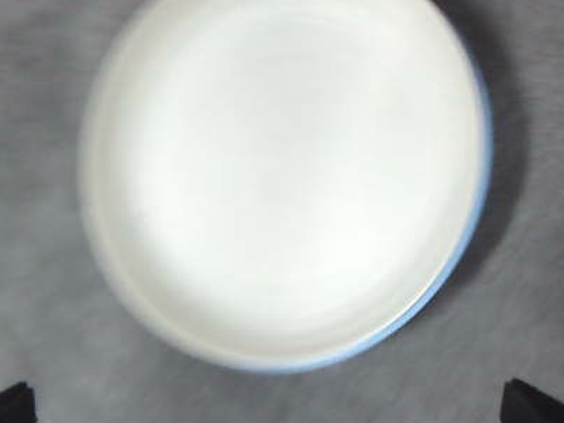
> How much farther away does the spot at x=141, y=52 sit than the spot at x=381, y=372 in cm? A rough figure will do.
6
> How much farther away does the spot at x=154, y=43 sit than the spot at x=444, y=0 in cm? A rough figure will do.
5
> Could you check if the spot at x=85, y=322 is closer to the camera than 20 cm? (Y/N)
N
